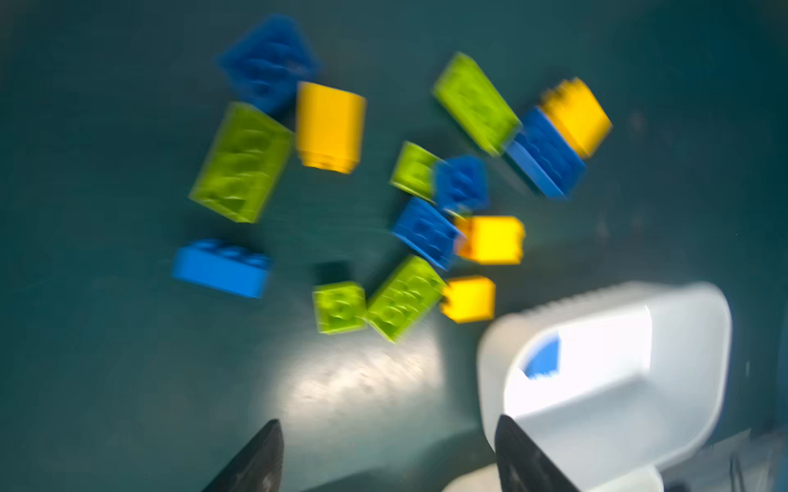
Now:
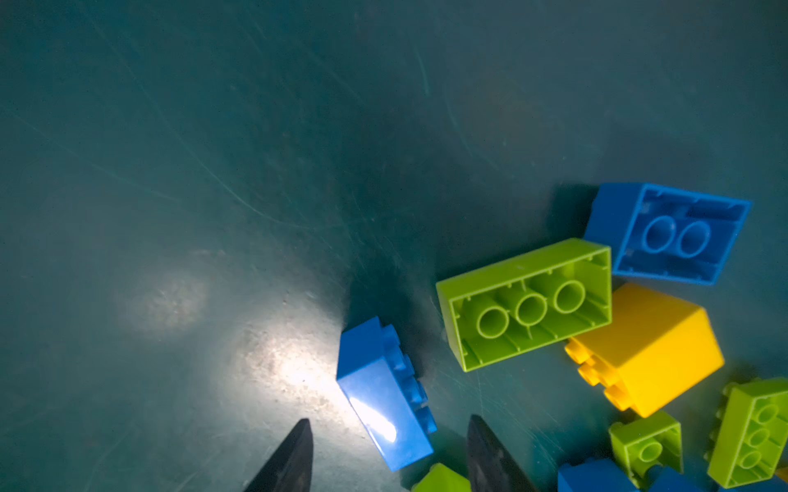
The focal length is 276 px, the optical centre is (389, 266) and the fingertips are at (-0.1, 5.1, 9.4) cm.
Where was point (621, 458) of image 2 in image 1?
[411, 191]
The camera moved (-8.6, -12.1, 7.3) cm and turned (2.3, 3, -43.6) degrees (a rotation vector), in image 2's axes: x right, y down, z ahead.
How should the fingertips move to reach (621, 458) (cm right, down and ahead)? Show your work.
Match in image 1: (411, 191)
Lens distortion: small, but non-square pixels can throw off triangulation
Estimated depth ≈ 15.1 cm
Right of the camera ≈ 12.7 cm
Down from the camera ≈ 9.8 cm
From the fingertips = (right, down, depth) - fingertips = (12.7, 9.8, 15.1) - (-0.1, 5.1, 9.4) = (12.8, 4.7, 5.7) cm
Would closing now pinch that exact spot? no
